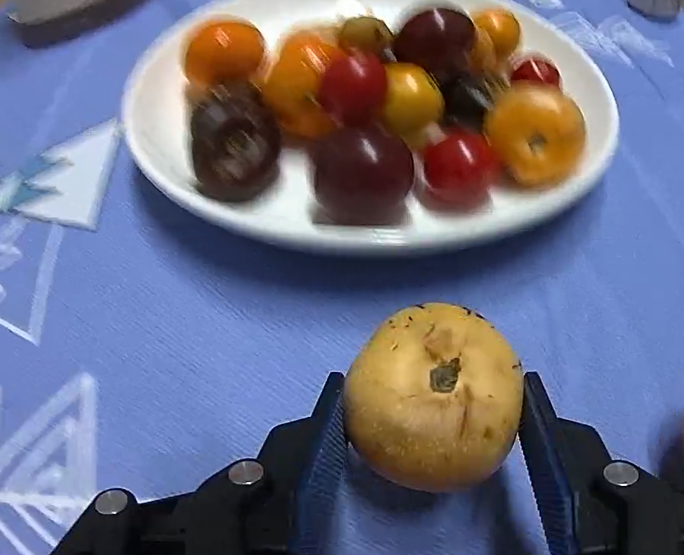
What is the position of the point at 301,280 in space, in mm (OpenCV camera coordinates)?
(-16, 1, 182)

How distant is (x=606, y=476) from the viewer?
0.068m

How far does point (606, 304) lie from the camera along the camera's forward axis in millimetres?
170

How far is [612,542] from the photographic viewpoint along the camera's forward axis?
0.058 meters

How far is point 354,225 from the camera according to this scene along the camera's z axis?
188mm

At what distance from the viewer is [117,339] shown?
0.553 ft

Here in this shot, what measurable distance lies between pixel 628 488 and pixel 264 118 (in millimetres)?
178

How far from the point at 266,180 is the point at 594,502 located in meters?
0.168

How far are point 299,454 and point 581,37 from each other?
15.40 inches

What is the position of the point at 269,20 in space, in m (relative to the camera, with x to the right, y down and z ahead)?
(-0.057, -0.173, 0.283)

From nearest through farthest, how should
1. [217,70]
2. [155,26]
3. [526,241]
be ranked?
[526,241] < [217,70] < [155,26]

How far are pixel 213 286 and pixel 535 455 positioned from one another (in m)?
0.134

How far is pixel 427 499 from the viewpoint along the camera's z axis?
0.434 feet

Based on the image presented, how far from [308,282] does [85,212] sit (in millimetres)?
125

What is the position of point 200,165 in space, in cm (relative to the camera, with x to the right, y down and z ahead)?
(-5.7, -4.3, 17.6)

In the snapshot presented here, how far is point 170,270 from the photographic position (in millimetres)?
187

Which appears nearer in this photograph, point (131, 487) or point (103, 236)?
point (131, 487)

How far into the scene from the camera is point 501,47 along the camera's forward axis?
0.770 ft

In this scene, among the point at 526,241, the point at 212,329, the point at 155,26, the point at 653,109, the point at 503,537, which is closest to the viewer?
the point at 503,537

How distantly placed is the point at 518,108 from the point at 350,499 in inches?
6.32

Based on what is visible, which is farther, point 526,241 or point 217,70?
point 217,70

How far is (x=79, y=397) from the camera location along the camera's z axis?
0.154 metres

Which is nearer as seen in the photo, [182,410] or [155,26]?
[182,410]
